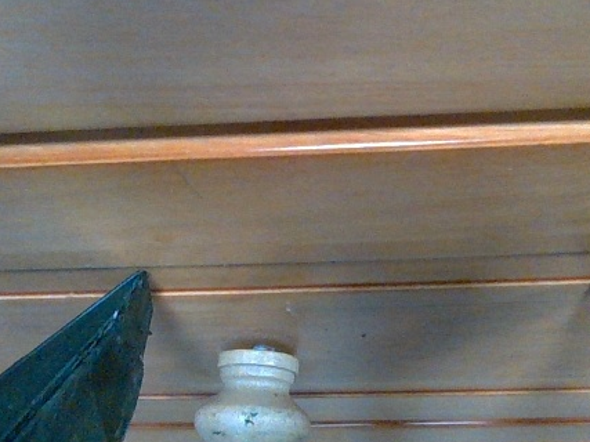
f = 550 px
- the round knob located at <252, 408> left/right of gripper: left
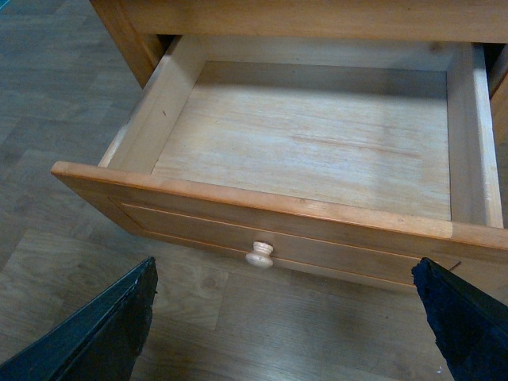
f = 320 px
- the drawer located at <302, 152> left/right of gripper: right
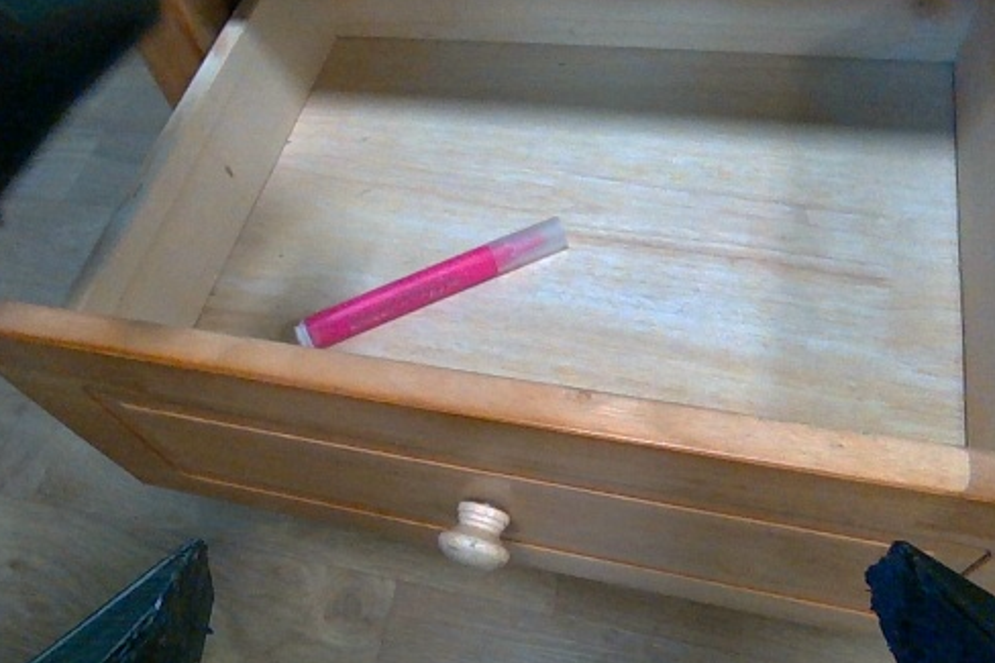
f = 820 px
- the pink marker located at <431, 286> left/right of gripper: left
